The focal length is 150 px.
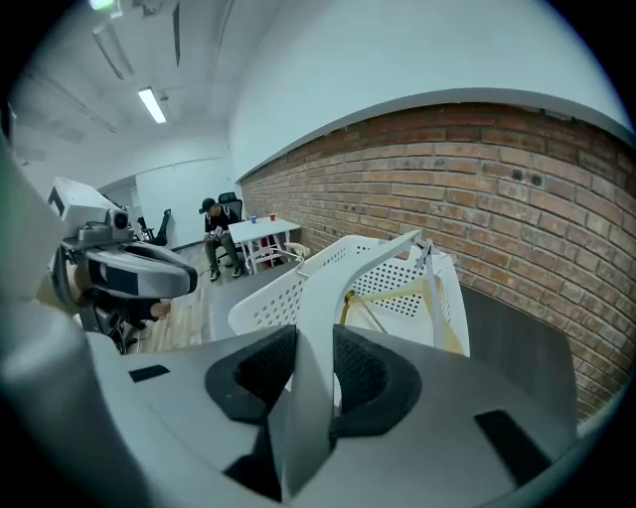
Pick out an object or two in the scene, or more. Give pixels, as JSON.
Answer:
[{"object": "white plastic hanger", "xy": [316, 321]}]

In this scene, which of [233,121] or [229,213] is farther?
[233,121]

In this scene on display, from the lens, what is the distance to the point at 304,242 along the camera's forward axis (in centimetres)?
145.2

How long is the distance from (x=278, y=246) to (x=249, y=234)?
0.286 metres

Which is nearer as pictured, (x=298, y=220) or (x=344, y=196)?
(x=344, y=196)

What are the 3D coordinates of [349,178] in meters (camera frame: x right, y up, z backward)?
(0.200, 0.425, -0.809)

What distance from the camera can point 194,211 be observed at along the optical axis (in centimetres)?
306.3

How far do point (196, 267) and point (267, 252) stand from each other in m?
1.938

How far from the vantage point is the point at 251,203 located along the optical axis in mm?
2889

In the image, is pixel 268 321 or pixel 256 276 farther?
pixel 256 276

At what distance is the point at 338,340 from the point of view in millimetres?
96

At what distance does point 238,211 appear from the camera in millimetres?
2434

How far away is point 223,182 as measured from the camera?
326.3cm

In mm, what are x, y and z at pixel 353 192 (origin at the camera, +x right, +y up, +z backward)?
(223, 338, -822)

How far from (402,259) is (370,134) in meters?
0.658

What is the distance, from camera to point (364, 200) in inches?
30.63

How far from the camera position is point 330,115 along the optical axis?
0.606 meters

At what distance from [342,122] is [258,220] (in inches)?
55.94
